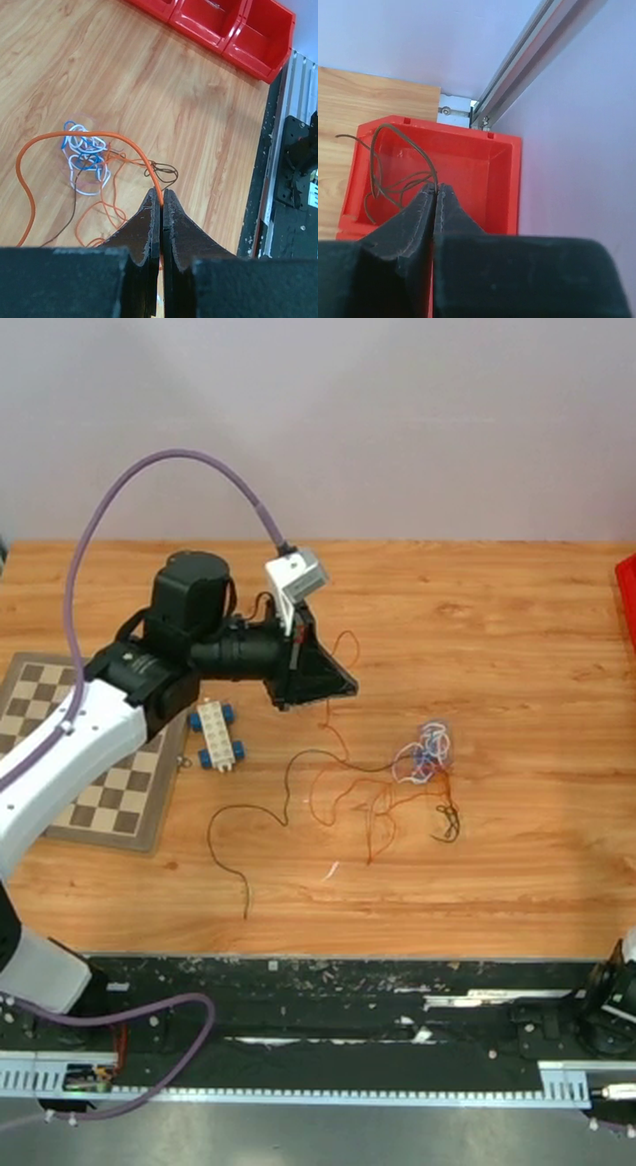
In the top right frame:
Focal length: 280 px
From the lens, point (x=322, y=190) is about 12.5 inches away.
From the lens, point (x=418, y=56) is about 12.8 inches away.
From the lens, point (x=325, y=195) is about 12.5 inches away.
From the lens, point (x=335, y=209) is about 12.5 inches away.
